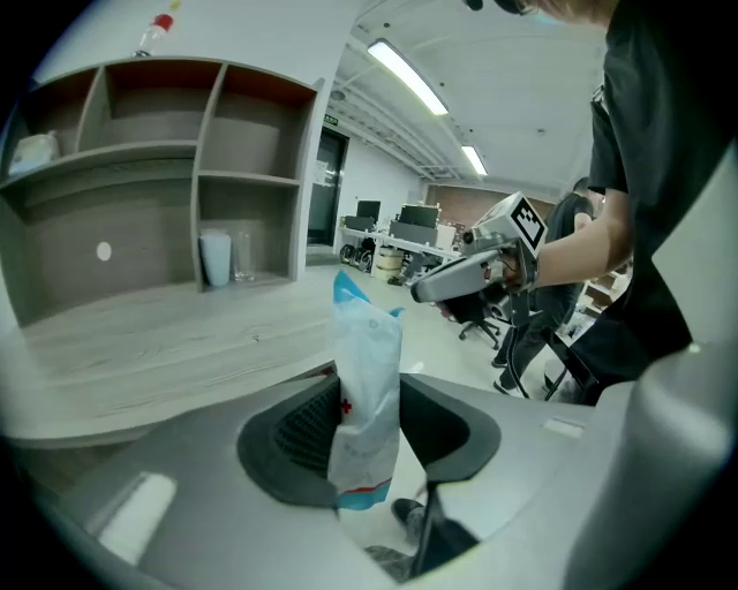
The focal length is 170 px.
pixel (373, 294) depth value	2.4 meters
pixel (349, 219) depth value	3.3 meters
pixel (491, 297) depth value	0.2 meters
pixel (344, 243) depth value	3.8 meters
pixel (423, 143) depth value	2.9 meters
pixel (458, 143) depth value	2.4 meters
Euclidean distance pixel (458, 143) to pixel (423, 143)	0.8 meters
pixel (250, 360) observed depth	0.2 meters
